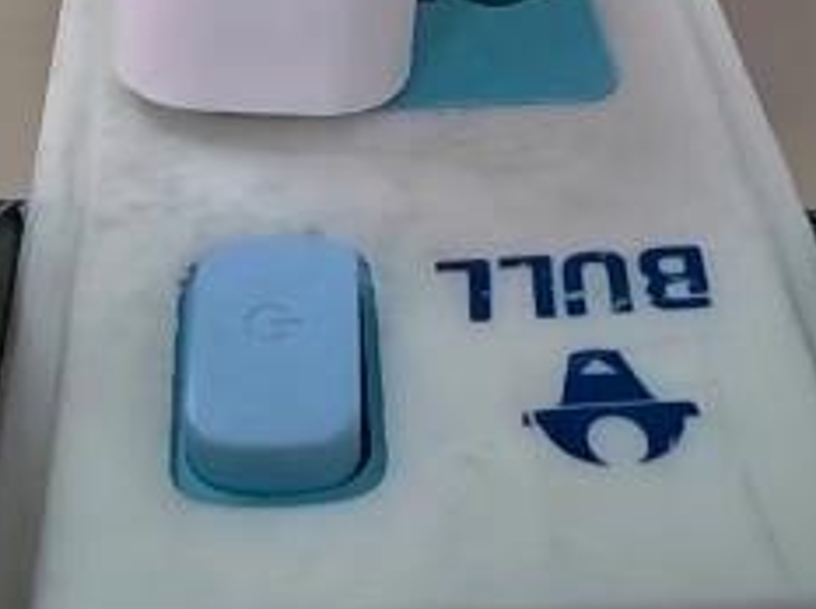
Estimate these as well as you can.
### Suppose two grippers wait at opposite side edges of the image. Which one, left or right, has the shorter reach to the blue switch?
left

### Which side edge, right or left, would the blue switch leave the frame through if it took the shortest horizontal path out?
left

